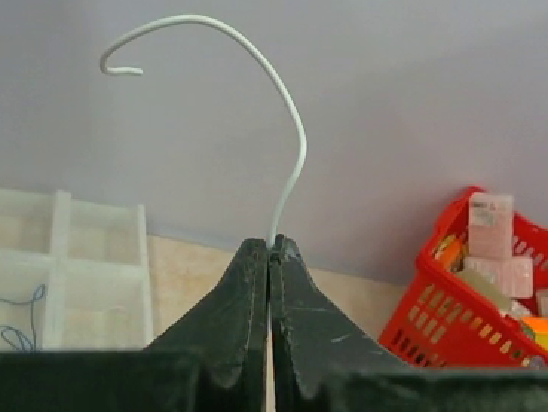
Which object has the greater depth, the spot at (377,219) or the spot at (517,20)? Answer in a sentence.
The spot at (377,219) is further.
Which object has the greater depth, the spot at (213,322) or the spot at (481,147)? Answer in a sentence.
The spot at (481,147) is further.
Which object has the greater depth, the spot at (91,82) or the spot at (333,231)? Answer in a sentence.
The spot at (333,231) is further.
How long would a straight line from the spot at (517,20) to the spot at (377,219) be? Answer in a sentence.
That's roughly 40.1cm.
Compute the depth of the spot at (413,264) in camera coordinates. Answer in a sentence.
It's about 113.8cm away.
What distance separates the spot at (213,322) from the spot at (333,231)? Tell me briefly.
Estimated: 96.5cm.
